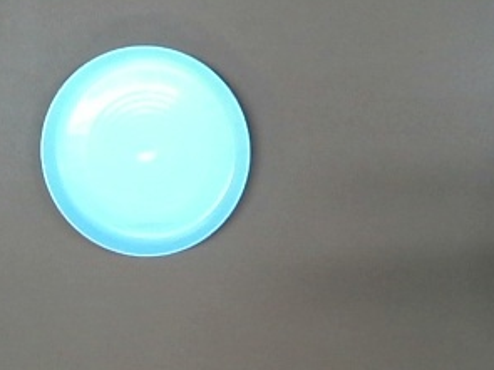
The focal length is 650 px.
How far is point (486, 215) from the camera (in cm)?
58.4
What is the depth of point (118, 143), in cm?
58.4
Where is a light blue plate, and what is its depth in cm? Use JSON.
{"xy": [144, 133], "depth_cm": 58.2}
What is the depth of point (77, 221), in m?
0.59
